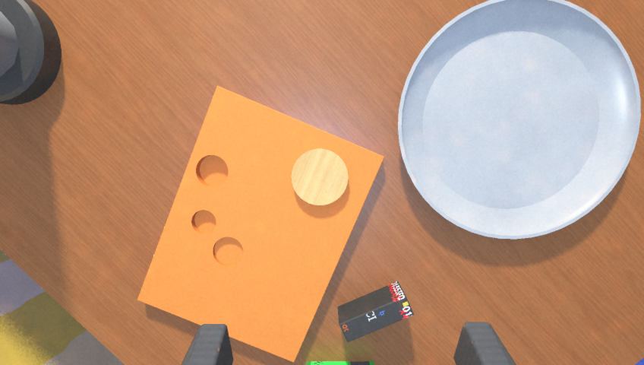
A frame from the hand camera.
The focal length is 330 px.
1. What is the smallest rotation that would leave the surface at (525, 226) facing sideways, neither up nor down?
59°
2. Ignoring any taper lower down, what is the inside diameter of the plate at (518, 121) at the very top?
7.2 in
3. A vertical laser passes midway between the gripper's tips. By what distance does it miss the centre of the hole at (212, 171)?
4.5 in
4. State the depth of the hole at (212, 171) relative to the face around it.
0.3 in
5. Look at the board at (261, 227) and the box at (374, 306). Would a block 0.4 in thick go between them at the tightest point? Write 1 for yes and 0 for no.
1
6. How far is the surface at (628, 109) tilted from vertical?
54°
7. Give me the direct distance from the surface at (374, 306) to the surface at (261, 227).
4.4 in
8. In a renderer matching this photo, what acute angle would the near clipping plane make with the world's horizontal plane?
6°
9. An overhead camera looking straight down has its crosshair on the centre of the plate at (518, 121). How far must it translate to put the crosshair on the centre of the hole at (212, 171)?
9.8 in
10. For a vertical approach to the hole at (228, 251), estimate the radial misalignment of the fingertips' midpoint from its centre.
3.6 in
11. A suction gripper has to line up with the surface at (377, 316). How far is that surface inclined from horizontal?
0°
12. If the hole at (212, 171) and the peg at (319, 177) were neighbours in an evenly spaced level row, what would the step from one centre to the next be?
3.5 in
